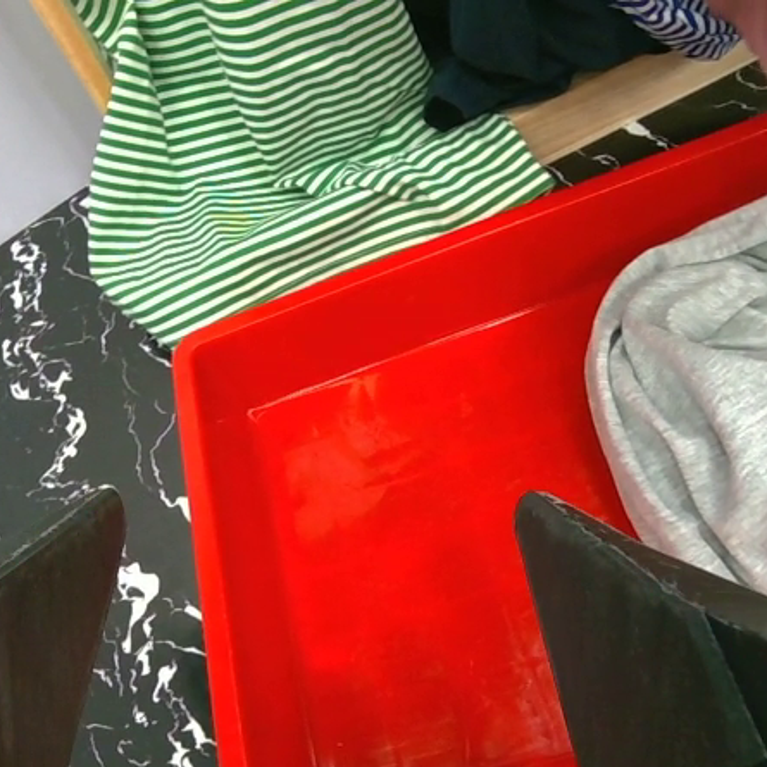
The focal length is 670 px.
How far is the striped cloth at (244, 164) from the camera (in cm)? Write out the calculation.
Real size ≈ 30.0 cm
Opposite edges: (91, 174), (524, 146)
Size in the image = √((524 − 91)² + (174 − 146)²) = 434 px
Depth = focal length × real size / size in the image = 670 × 30.0 / 434 = 46.3 cm
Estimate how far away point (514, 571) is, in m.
0.364
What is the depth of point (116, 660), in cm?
41.0
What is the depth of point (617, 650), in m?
0.100
